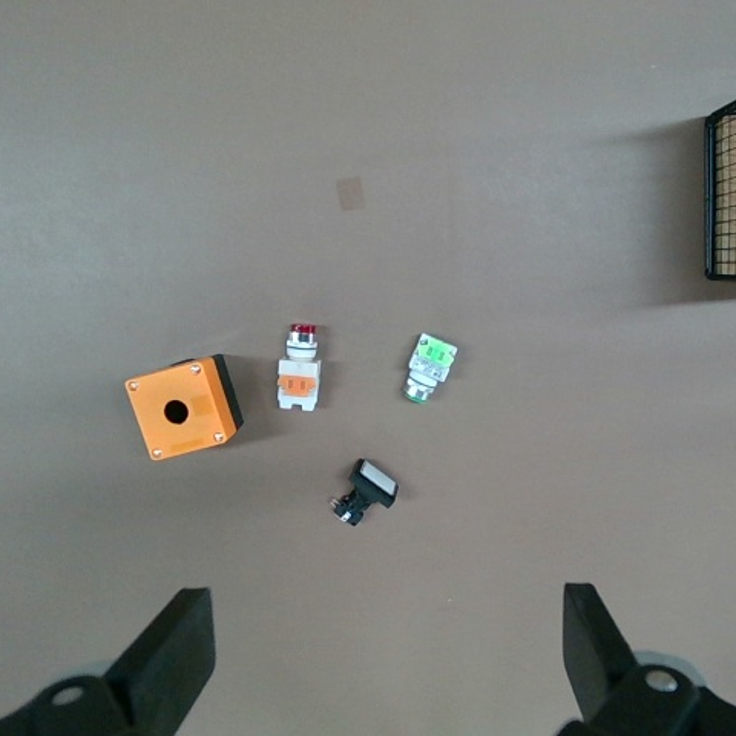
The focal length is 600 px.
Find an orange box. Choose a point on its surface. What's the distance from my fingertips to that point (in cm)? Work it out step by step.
Where the fingertips would meet: pixel (392, 599), depth ~ 16.4 cm
Orange box: pixel (184, 405), depth ~ 53.7 cm
Forward = object depth - fingertip depth = 53.7 - 16.4 = 37.3 cm
Right of the fingertips ~ -21.1 cm
Down from the fingertips ~ -3.4 cm
Total distance = sqrt(forward**2 + right**2 + down**2) = sqrt(37.3**2 + (-21.1)**2 + (-3.4)**2) = 43.0 cm
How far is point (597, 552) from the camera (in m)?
0.639
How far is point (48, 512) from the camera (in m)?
0.602
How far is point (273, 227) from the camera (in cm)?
56.7
